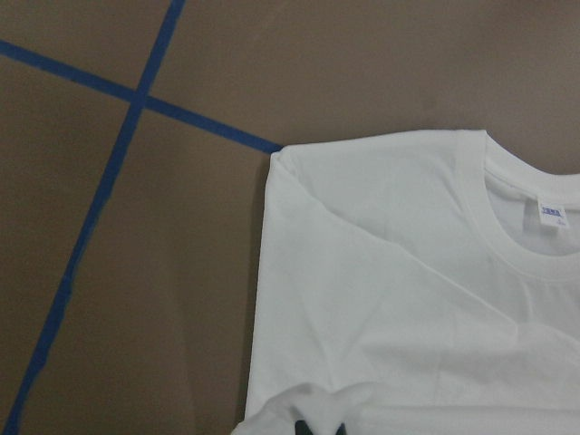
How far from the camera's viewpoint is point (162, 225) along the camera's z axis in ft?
1.01

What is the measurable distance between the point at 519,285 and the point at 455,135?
139 millimetres

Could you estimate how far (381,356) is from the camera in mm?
328

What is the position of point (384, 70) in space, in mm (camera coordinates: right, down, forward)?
(80, -127, 359)

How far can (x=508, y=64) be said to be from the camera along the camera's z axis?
15.17 inches

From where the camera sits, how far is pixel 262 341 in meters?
0.31

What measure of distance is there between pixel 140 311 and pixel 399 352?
0.650 ft

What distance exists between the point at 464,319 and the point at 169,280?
0.24 metres

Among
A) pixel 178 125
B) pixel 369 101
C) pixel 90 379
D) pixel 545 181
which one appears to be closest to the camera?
pixel 90 379

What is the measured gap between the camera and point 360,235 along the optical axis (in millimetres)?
337

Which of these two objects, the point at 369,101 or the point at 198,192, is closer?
the point at 198,192

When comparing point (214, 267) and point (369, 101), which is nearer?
point (214, 267)

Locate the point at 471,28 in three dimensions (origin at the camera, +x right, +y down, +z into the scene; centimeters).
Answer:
(16.4, -17.4, 38.1)

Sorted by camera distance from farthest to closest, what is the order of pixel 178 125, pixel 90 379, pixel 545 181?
pixel 545 181 > pixel 178 125 > pixel 90 379

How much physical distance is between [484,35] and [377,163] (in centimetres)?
16.5

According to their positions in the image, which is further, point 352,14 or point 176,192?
point 352,14

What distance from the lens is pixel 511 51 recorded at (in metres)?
0.39

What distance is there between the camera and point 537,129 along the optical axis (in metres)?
0.38

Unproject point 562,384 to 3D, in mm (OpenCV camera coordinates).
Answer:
(231, 140, 356)

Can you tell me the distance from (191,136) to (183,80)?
4.5 centimetres

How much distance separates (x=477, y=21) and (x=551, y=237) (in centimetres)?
20.6

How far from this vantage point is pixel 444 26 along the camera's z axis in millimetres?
375

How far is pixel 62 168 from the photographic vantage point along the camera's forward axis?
0.30m
